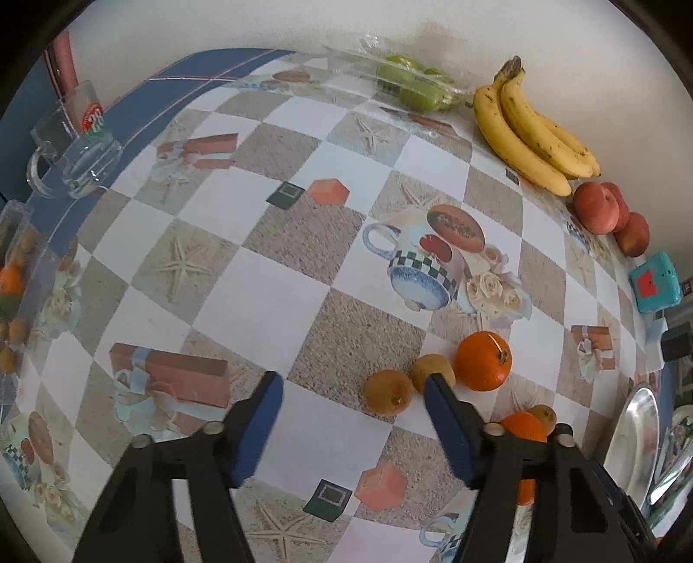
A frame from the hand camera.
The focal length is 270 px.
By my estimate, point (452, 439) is 3.1 inches from the camera.
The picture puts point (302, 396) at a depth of 5.5 inches.
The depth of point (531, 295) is 7.4 inches.
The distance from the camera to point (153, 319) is 5.4 inches.
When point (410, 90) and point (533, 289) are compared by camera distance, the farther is point (410, 90).
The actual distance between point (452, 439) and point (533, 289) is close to 6.9 inches.
